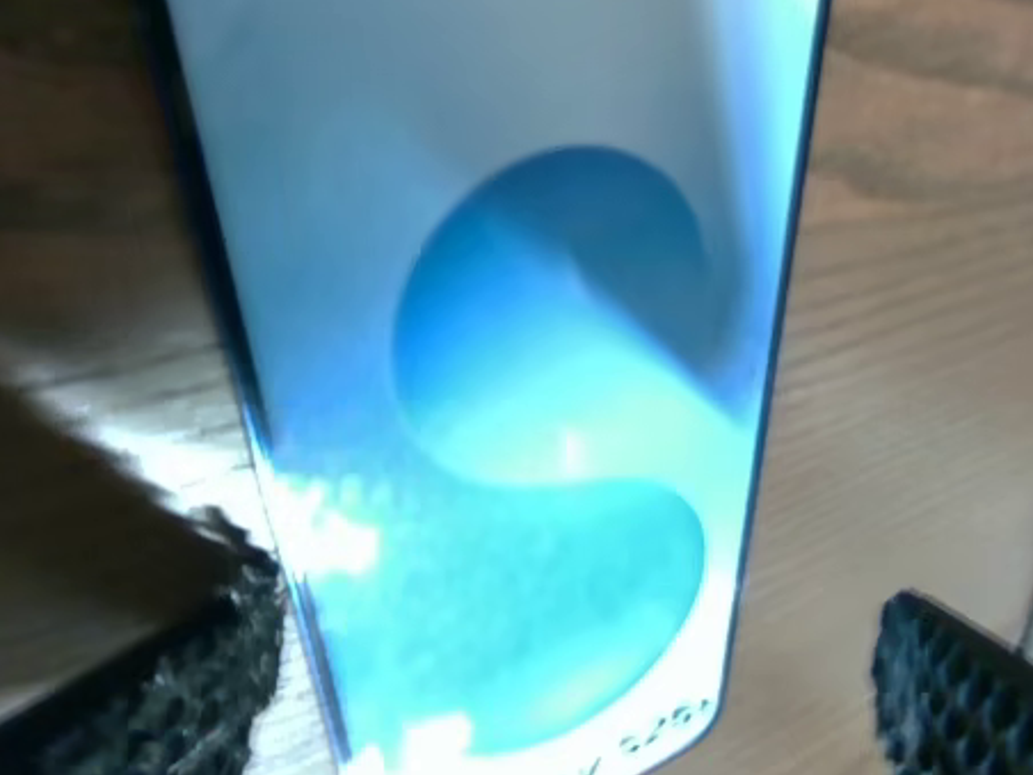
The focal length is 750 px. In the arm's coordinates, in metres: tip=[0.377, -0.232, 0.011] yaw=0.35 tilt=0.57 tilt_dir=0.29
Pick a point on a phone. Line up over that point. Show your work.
Phone: at (492, 136)
Spot straight below the gripper: (513, 570)
Gap right in the picture: about -0.001 m
Gap up in the picture: about 0.061 m
Picture right, in the arm's axes = (cos(yaw), sin(yaw)) = (cos(0.35), sin(0.35)) = (0.939, 0.343)
Picture up, in the arm's axes = (-sin(yaw), cos(yaw)) = (-0.343, 0.939)
Move = gap right * picture right + gap up * picture up = -0.001 * (0.939, 0.343) + 0.061 * (-0.343, 0.939) = (-0.022, 0.057) m
Target = tip + move = (0.377, -0.232) + (-0.022, 0.057) = (0.355, -0.175) m
Length of the move = sqrt((-0.022)^2 + 0.057^2) = 0.061 m
Lined up before moving (within 0.02 m)? 0.061 >= 0.02, so no
